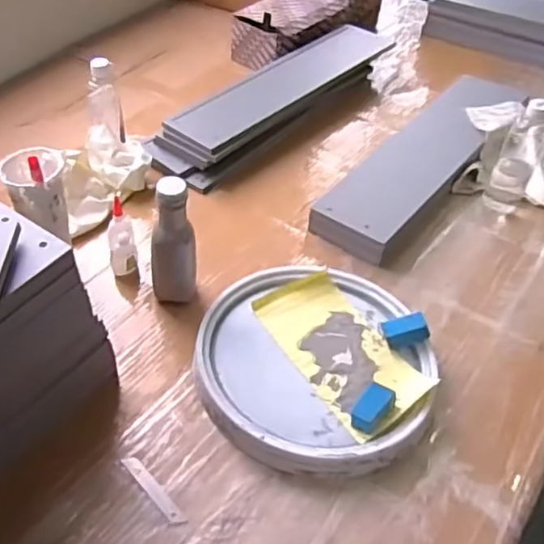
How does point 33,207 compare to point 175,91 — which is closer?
point 33,207

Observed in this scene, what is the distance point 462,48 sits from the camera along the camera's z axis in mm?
1554

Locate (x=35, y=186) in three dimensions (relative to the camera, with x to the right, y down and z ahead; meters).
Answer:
(-0.317, -0.115, 0.777)

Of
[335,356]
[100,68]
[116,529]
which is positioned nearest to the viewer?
[116,529]

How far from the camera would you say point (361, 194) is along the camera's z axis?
1.038m

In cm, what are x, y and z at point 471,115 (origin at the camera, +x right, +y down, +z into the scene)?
(37.4, -30.3, 123.8)

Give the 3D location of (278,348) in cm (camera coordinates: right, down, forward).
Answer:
(0.4, 10.1, 82.8)

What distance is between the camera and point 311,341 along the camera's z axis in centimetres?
84.6

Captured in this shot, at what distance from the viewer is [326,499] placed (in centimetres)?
71.4

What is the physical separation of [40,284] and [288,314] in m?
0.373

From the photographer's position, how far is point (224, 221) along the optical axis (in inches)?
41.69

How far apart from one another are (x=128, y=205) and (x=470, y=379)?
0.615m

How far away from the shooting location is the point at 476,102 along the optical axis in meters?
1.300

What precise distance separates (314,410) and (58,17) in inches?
50.53

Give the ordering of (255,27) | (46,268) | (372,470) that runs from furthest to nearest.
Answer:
(255,27), (372,470), (46,268)

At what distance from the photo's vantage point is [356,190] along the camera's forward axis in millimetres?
1051

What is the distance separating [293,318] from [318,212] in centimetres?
21.0

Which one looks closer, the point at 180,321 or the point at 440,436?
the point at 440,436

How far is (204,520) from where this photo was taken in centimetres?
68.3

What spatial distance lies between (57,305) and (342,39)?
41.92 inches

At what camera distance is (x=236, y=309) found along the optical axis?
858 mm

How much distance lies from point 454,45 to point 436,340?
0.961m

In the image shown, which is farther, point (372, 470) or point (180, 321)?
point (180, 321)
